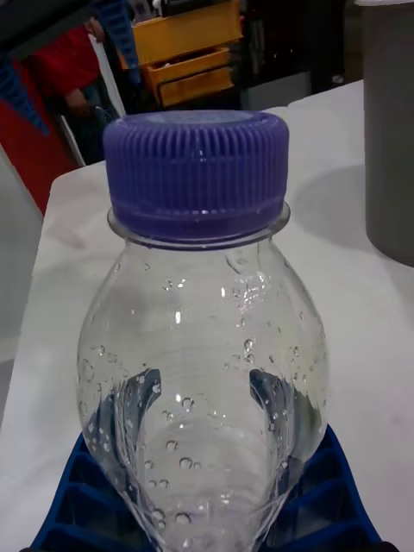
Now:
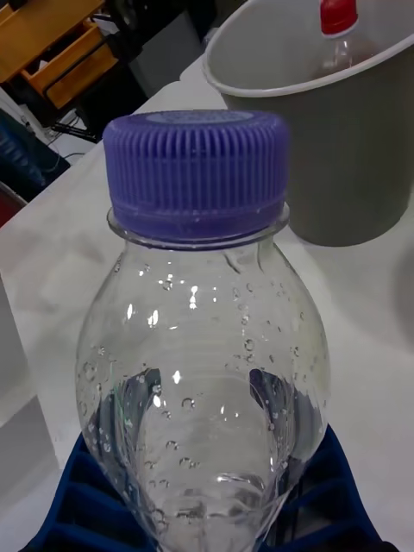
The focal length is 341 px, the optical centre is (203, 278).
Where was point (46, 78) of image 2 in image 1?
[165, 76]
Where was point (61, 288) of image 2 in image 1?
[99, 231]
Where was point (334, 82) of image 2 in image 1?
out of view
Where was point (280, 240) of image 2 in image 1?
[354, 247]
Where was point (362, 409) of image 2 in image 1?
out of view
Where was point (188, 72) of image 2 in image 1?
[298, 102]
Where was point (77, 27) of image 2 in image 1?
[209, 48]
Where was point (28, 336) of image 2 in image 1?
[46, 260]
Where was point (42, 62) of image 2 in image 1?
[167, 64]
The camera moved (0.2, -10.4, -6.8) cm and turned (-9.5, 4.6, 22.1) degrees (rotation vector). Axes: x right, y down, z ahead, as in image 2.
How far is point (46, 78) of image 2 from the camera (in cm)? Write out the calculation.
In image 1: (165, 76)
Lens distortion: too large to triangulate
Depth by eye ≈ 102.1 cm
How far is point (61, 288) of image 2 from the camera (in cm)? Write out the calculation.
In image 1: (99, 231)
Lens distortion: small
With the camera's turn undone = (99, 231) rotated by (9.5, -4.6, -22.1) degrees = (44, 222)
Disparity in y = 222 - 288 = -66 px
Pixels from centre = 222 - 278 = -56 px
Depth = (focal length * move down - pixels from centre * move ahead) / disparity = (341 * (-10.4) - (-56) * (-6.8)) / (-66) = (-3546.4 - 380.8) / (-66) = -3927.2 / (-66) = 59.5 cm
